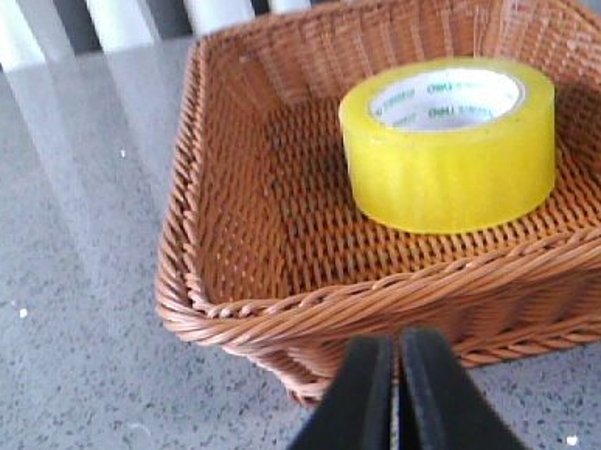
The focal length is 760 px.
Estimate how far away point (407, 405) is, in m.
0.097
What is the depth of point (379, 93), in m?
0.405
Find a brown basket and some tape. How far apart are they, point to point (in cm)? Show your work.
Brown basket: at (275, 269), depth ≈ 35.3 cm
Tape: at (448, 137), depth ≈ 34.8 cm
Gap across the image ≈ 10.0 cm
Depth gap = 35.3 - 34.8 = 0.5 cm
Distance = √(gap across the image² + depth gap²) = √(10.0² + 0.5²) = 10.0 cm
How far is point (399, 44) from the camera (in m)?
0.533
